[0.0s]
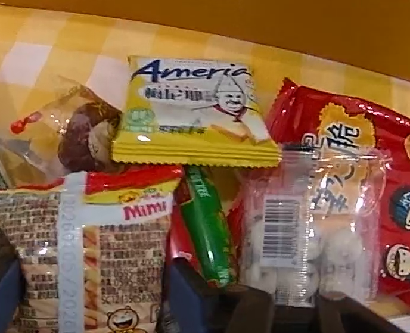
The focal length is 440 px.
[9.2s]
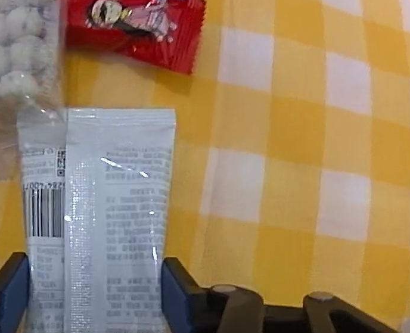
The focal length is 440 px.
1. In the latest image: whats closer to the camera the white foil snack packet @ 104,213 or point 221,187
The white foil snack packet @ 104,213
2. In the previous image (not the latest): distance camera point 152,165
7 inches
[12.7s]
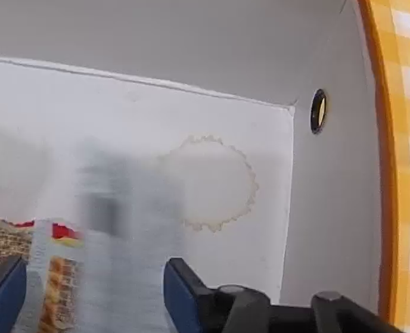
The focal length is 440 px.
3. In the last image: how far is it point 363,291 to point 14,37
9 inches
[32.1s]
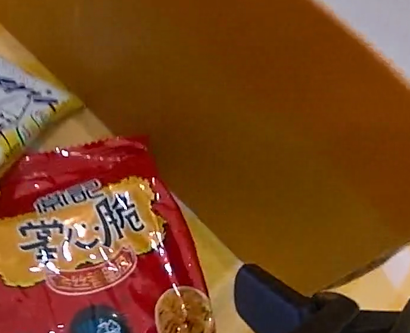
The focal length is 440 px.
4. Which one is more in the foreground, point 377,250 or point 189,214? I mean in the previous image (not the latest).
Point 377,250
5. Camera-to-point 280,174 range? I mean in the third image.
10 inches
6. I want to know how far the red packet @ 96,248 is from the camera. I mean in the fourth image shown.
6 inches
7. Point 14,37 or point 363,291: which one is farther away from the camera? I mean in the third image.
Point 14,37
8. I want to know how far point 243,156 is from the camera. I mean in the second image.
8 inches
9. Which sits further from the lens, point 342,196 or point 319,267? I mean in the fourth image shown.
Point 319,267
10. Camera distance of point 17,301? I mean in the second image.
4 inches
